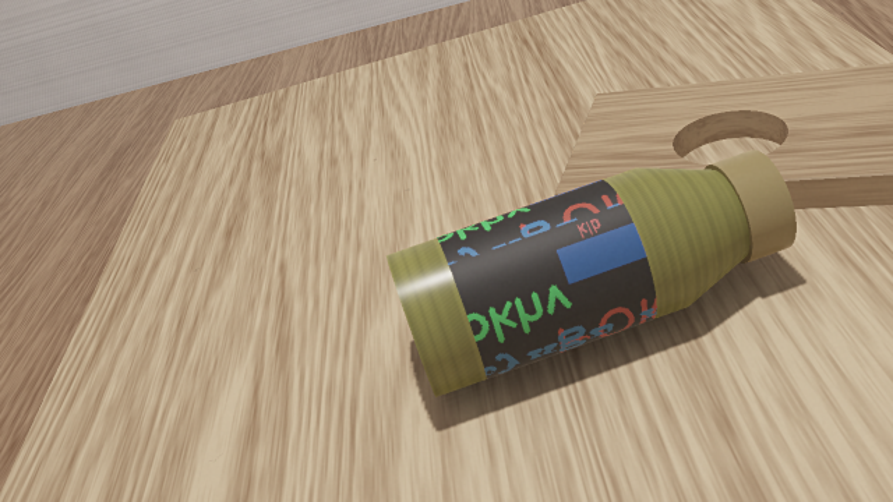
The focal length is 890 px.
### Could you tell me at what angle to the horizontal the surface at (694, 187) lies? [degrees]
29 degrees

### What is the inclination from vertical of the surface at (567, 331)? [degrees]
11 degrees

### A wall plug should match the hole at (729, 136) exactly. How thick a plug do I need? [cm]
3.9 cm

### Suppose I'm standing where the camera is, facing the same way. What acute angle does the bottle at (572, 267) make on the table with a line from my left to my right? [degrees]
12 degrees

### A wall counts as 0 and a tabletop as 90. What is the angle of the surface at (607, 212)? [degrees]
67 degrees

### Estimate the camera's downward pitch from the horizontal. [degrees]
32 degrees

